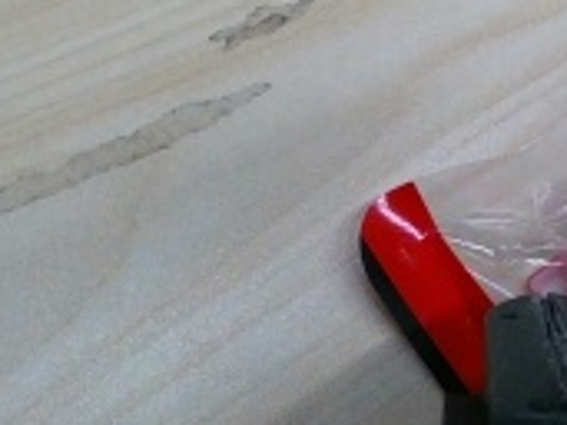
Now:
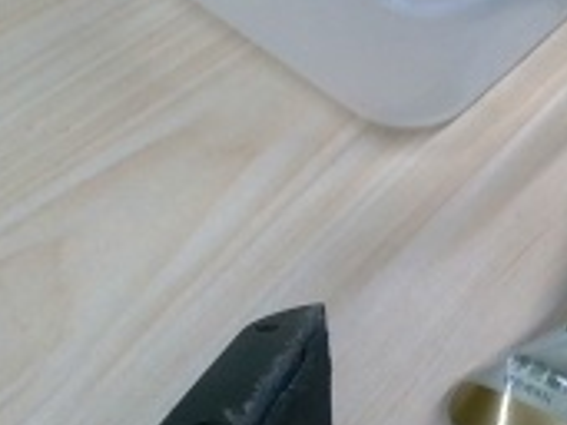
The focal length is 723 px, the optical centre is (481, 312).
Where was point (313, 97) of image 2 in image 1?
out of view
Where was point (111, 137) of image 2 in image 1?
out of view
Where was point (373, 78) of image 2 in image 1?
out of view
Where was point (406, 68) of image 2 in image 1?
out of view
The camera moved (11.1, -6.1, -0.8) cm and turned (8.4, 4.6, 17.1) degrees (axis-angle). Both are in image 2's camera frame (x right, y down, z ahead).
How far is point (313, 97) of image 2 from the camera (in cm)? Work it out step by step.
In image 1: out of view, so can't triangulate
Estimated depth ≈ 20.4 cm
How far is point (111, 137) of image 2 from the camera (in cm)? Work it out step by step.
In image 1: out of view, so can't triangulate
Estimated depth ≈ 19.0 cm
